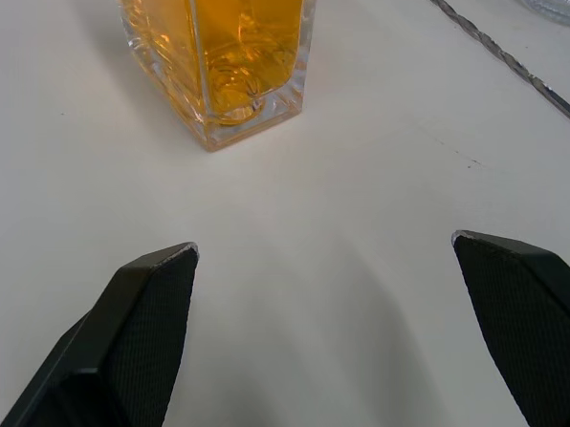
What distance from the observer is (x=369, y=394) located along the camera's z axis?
0.114 metres

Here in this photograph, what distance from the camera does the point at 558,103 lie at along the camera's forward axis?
201 millimetres

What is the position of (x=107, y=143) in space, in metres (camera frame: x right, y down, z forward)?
(-0.076, -0.030, 0.163)

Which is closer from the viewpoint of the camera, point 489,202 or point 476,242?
point 476,242

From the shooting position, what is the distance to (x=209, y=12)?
121mm

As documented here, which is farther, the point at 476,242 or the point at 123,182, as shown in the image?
the point at 123,182

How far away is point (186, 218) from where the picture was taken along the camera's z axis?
0.144 m

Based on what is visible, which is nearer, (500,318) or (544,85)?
(500,318)

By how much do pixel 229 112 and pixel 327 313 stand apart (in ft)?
0.294

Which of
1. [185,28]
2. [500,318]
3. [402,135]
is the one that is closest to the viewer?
[500,318]

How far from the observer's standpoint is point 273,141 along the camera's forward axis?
0.564 feet

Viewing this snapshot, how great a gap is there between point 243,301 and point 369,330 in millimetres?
43

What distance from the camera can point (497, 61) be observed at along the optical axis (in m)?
0.218

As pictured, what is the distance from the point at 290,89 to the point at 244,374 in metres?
0.118

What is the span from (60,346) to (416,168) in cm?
14.8

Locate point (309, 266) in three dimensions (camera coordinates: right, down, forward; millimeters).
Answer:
(9, 19, 137)

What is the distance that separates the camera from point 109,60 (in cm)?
19.3

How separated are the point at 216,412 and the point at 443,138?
15.2 cm

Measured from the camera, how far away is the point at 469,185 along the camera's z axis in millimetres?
163

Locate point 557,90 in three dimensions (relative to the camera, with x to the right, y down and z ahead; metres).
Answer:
(0.153, -0.070, 0.207)

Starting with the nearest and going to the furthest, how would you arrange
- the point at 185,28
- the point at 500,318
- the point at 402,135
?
the point at 500,318
the point at 185,28
the point at 402,135

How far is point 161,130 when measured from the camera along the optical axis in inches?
6.69

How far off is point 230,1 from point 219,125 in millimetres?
50
